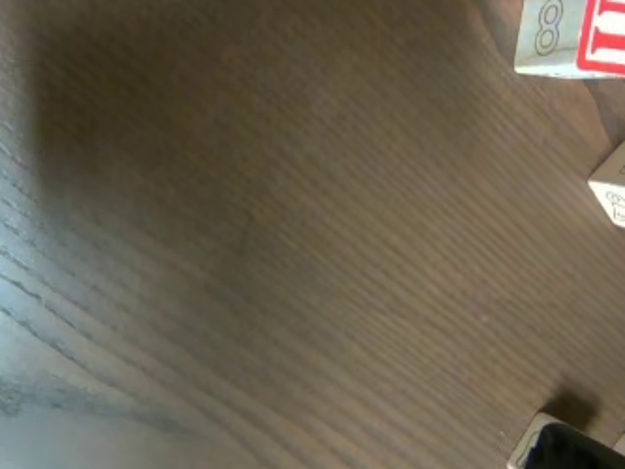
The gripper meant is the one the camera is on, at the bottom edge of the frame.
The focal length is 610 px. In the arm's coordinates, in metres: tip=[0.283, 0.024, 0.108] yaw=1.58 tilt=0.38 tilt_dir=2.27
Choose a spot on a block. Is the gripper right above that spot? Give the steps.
Block: at (590, 15)
Spot straight below the gripper: (123, 270)
Offset right in the image ≈ 0.151 m
Offset up in the image ≈ 0.086 m
Image right, in the arm's axes = (cos(yaw), sin(yaw)) = (cos(1.58), sin(1.58)) = (-0.009, 1.000)
Image up, in the arm's axes = (-sin(yaw), cos(yaw)) = (-1.000, -0.009)
Move = offset right · image right + offset up · image up = 0.151 · (-0.009, 1.000) + 0.086 · (-1.000, -0.009) = (-0.087, 0.150) m
New position = tip + move = (0.283, 0.024) + (-0.087, 0.150) = (0.196, 0.174) m
Distance to move = √((-0.087)² + 0.150²) = 0.173 m
Lined up (within 0.02 m)? 0.173 ≥ 0.02, so no
